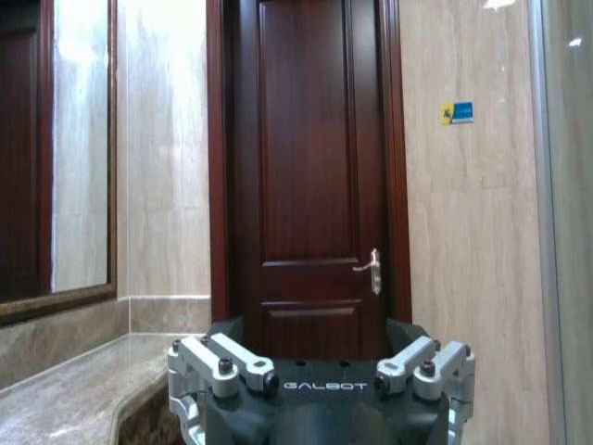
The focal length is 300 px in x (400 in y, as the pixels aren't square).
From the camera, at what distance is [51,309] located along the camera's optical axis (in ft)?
3.113

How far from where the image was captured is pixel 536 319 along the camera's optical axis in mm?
1189

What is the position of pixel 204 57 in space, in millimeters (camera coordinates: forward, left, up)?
(1371, 447, 569)

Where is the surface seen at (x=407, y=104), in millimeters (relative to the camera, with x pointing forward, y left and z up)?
(1287, -451, 384)

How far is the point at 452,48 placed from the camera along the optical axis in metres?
1.284

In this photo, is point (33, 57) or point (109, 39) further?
point (109, 39)

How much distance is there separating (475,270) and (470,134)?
423 mm

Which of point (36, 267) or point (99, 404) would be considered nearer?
point (99, 404)

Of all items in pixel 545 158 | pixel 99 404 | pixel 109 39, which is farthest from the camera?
pixel 109 39

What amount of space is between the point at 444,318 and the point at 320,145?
30.44 inches

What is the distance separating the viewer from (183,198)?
1.338m

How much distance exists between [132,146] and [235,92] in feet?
1.671

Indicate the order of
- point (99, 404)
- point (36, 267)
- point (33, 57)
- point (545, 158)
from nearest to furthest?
point (99, 404) → point (36, 267) → point (33, 57) → point (545, 158)

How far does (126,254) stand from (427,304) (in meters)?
1.305

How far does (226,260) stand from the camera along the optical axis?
4.251 ft

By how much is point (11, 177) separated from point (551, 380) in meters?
1.857

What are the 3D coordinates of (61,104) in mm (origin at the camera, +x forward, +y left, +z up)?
(1161, 935, 348)

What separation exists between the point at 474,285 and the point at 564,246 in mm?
345

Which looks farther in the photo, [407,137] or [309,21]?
[309,21]

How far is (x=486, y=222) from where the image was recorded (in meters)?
1.228

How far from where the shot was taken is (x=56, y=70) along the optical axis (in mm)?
1158

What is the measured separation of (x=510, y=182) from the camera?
4.042ft

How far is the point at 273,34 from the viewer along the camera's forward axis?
4.792ft
